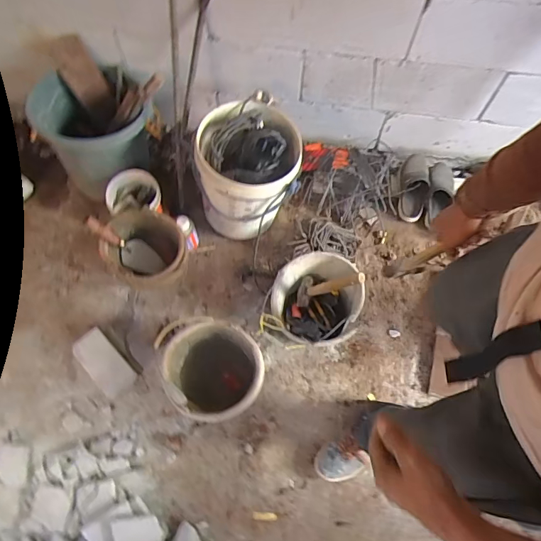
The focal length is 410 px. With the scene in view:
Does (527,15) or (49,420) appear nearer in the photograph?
(527,15)

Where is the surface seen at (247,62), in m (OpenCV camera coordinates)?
(-0.074, -0.666, 1.315)

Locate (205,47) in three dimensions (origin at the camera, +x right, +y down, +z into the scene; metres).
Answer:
(-0.199, -0.682, 1.260)

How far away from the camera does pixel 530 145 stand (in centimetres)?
43.4

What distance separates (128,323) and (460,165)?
1.37 meters

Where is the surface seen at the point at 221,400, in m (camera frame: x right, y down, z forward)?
(-0.141, 0.379, 1.195)

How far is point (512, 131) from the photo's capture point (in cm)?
143.8

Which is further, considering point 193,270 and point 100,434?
point 193,270

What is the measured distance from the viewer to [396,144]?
1.56 m

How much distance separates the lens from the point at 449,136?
4.926ft

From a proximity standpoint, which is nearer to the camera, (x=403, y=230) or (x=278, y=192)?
(x=278, y=192)

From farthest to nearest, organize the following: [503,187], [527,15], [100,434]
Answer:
1. [100,434]
2. [527,15]
3. [503,187]

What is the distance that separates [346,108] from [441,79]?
310 millimetres

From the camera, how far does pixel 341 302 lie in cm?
131.9

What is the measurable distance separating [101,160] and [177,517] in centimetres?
109.2

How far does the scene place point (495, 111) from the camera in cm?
137.4

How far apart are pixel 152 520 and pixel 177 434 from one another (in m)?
0.23

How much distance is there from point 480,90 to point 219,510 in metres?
1.50

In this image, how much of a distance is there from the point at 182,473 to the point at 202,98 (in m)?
1.24

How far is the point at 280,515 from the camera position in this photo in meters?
1.16

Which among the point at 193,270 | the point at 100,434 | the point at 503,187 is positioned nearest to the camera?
the point at 503,187

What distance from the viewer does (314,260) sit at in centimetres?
127.7

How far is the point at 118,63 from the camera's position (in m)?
1.34
